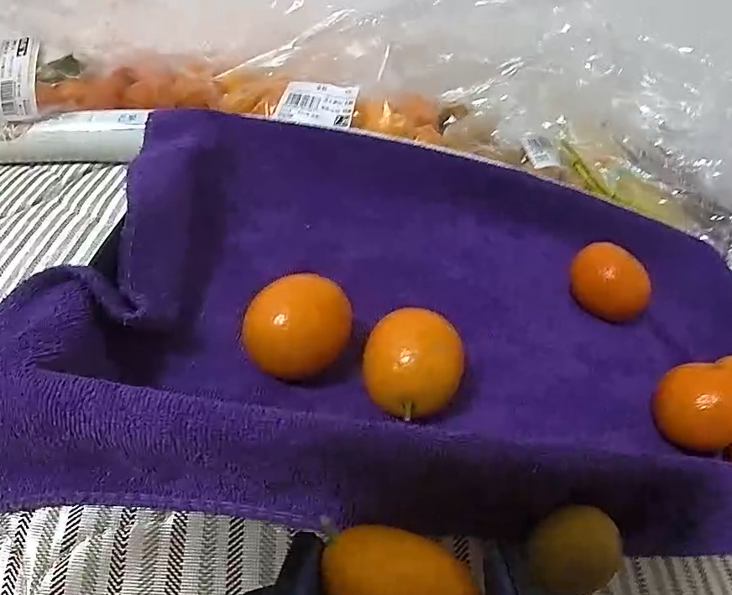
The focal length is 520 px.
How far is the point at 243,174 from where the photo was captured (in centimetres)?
25.5

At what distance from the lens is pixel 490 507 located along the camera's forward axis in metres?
0.121

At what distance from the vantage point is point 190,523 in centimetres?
12.3

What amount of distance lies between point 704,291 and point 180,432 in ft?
1.023

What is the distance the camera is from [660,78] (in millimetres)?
345

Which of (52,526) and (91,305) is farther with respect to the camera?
(91,305)

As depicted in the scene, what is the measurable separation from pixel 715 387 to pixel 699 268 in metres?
0.163

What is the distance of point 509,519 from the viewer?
12.5 centimetres

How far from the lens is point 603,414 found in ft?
0.602

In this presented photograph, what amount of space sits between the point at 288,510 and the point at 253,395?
0.144ft

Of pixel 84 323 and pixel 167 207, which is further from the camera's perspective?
pixel 167 207

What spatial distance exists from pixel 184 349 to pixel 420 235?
138 mm

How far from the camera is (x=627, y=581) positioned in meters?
0.130

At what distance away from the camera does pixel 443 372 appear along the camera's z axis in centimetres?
15.1

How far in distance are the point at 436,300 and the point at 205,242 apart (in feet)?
0.331

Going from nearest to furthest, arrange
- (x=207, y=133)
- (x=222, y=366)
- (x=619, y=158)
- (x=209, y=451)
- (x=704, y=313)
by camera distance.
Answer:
(x=209, y=451), (x=222, y=366), (x=207, y=133), (x=704, y=313), (x=619, y=158)

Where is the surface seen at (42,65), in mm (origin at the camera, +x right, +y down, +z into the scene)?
(-229, -182, 291)

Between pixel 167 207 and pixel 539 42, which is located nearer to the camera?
pixel 167 207

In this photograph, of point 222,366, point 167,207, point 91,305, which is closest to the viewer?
point 91,305

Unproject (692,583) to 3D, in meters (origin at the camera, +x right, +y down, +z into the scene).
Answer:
(0.113, 0.093, 0.131)

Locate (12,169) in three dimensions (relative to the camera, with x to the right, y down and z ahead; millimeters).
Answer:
(-228, -98, 273)

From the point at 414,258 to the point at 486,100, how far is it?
0.187 metres

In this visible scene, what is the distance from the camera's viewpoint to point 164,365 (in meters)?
0.157
